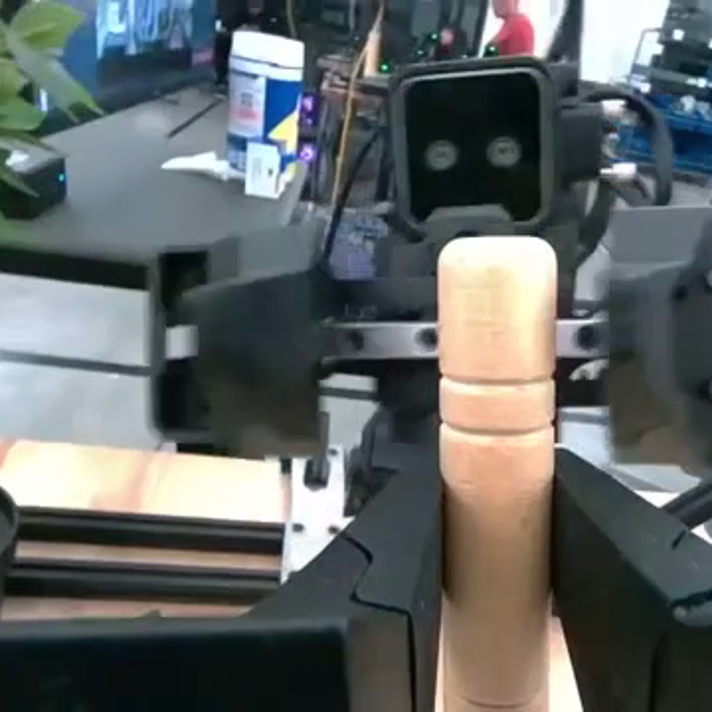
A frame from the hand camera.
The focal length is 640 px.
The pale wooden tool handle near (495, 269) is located 1.6 inches from the end effector's fingertips.
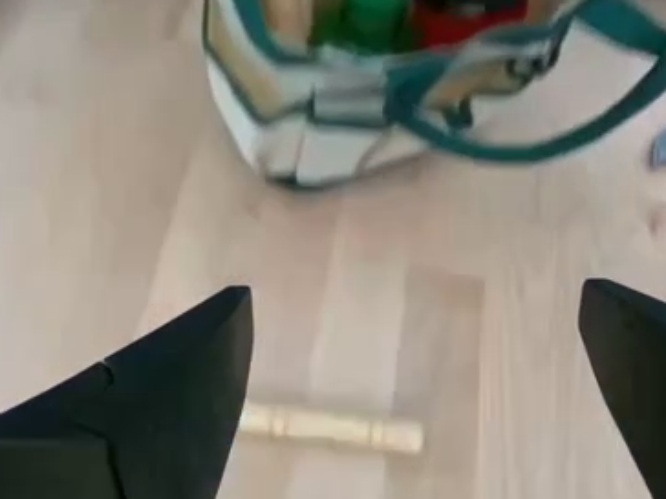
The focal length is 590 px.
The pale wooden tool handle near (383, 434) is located 8.9 inches from the end effector's fingertips.
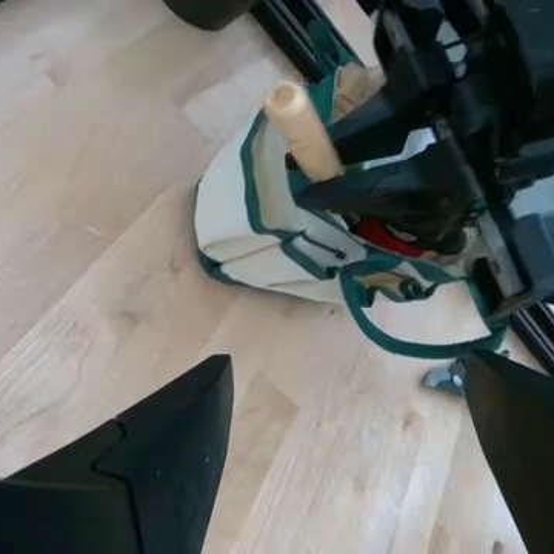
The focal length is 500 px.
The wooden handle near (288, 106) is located 5.9 inches from the end effector's fingertips.
